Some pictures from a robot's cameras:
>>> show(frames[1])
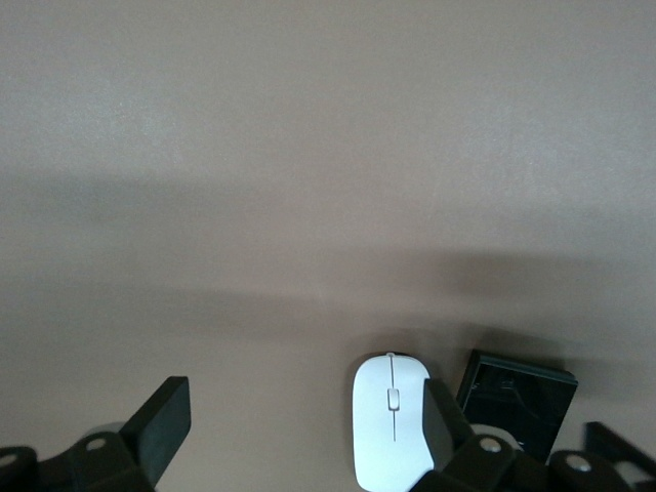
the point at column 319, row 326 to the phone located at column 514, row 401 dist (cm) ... 14.4
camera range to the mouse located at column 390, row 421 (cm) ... 27.1
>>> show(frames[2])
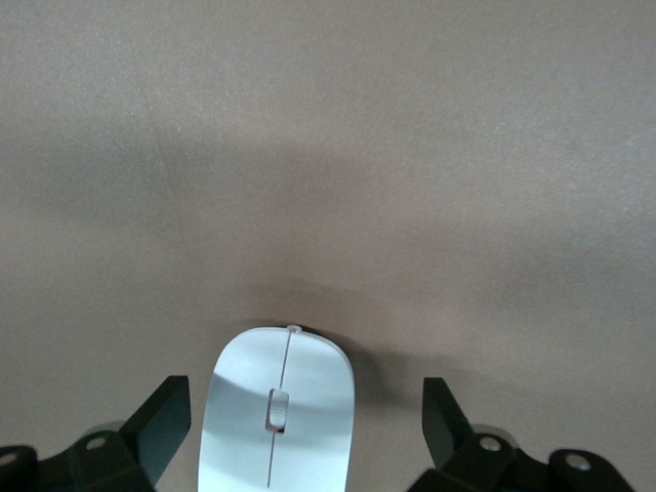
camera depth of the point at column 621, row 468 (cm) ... 15.2
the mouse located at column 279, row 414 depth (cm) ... 14.2
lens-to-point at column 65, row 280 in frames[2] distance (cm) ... 16.6
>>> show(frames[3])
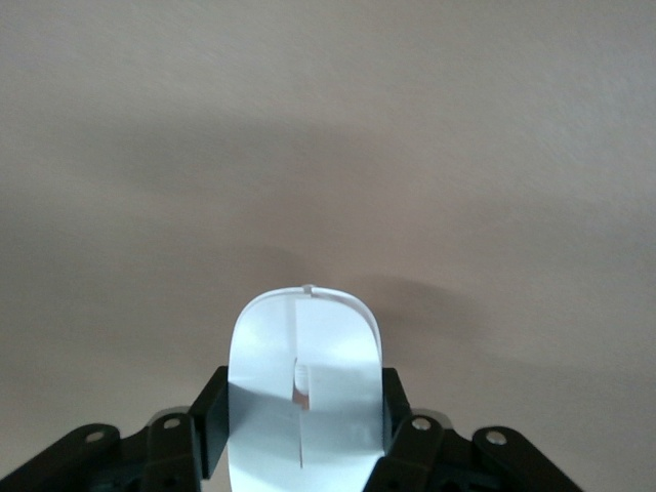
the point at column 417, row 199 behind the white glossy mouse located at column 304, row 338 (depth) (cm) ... 4.5
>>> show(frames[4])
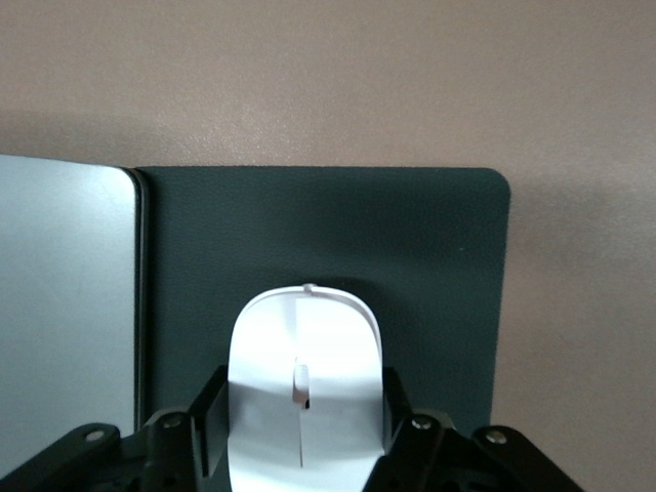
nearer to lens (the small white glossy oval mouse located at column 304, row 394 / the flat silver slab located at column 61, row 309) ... small white glossy oval mouse
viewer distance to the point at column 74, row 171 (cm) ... 15.9
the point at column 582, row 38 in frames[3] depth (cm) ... 14.6
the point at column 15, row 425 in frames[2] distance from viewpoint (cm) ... 18.3
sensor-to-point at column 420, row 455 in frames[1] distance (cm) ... 27.3
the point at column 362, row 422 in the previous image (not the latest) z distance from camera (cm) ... 12.8
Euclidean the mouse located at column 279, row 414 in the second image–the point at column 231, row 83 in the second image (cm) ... 12.1
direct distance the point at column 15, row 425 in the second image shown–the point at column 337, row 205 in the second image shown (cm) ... 18.1
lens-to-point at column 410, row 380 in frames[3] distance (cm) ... 19.5
